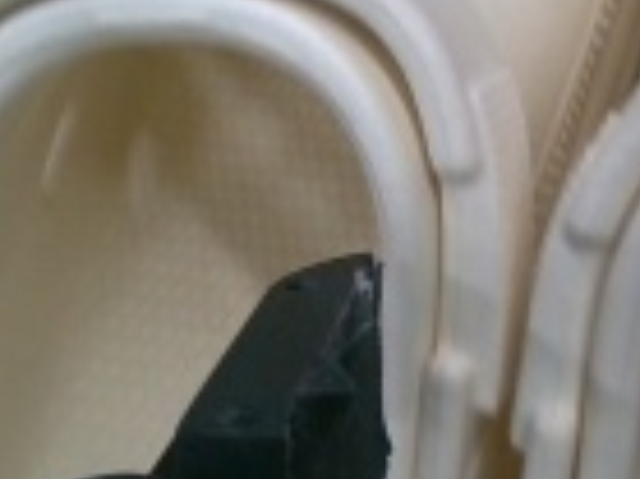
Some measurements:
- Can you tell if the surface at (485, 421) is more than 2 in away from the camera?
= yes
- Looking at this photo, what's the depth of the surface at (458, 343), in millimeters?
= 106
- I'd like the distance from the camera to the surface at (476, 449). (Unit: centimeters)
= 10.9
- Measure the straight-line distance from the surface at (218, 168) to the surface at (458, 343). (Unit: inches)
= 4.4
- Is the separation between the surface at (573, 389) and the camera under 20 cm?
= yes
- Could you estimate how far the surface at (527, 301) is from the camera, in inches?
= 4.5
